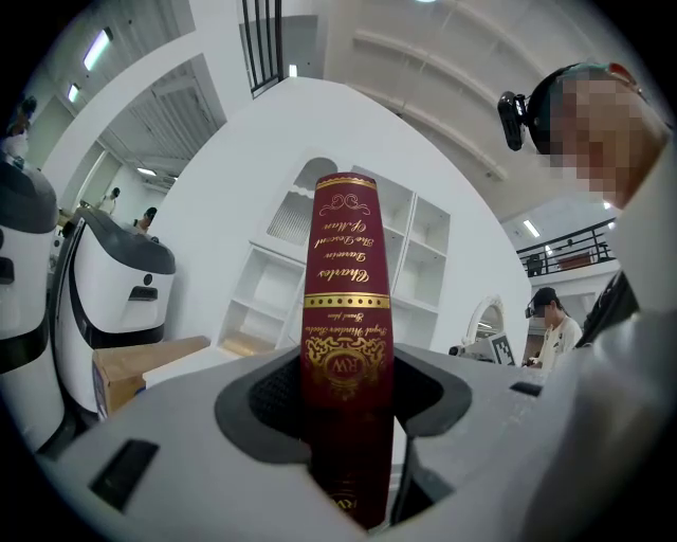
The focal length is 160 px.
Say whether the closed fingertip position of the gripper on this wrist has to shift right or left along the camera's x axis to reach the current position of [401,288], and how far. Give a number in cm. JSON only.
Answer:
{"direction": "right", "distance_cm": 37.5}

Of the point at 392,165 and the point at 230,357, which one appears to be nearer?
the point at 230,357

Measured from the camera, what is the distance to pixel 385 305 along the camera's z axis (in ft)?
0.303

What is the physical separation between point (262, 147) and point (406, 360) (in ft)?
5.159

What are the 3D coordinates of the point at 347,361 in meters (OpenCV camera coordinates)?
(0.004, 0.049, 0.079)

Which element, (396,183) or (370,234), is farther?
(396,183)

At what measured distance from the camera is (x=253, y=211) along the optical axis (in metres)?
0.937

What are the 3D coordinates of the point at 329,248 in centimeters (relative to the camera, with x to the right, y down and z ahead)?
(-0.7, -1.3, 9.4)

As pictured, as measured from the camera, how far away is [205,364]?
1.426ft

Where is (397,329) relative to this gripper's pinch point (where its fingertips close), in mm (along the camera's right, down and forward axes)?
(353, 332, 840)

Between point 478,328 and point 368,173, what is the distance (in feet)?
4.739

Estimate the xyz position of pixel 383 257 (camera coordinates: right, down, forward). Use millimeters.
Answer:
(28, -7, 101)

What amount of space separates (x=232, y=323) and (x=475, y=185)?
533.5 centimetres

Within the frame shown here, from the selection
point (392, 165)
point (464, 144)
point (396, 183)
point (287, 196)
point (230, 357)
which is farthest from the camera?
point (464, 144)

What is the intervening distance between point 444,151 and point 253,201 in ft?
15.318

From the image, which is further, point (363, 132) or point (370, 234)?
point (363, 132)

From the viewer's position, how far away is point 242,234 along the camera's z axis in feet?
2.957

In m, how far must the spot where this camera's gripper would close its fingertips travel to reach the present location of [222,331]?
0.750

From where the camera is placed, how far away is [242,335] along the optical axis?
0.728 meters

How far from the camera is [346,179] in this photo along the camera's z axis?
0.100 metres

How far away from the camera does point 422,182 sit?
1.189 metres

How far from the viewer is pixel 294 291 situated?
88.7 centimetres

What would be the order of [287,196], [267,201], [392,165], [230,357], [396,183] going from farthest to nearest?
[392,165], [267,201], [396,183], [287,196], [230,357]

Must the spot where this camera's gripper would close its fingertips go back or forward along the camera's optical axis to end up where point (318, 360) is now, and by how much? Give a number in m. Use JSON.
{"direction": "back", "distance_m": 0.028}

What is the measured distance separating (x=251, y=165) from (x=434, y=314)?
5.216 feet

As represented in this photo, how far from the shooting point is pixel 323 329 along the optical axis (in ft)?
0.274

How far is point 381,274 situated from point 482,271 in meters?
1.608
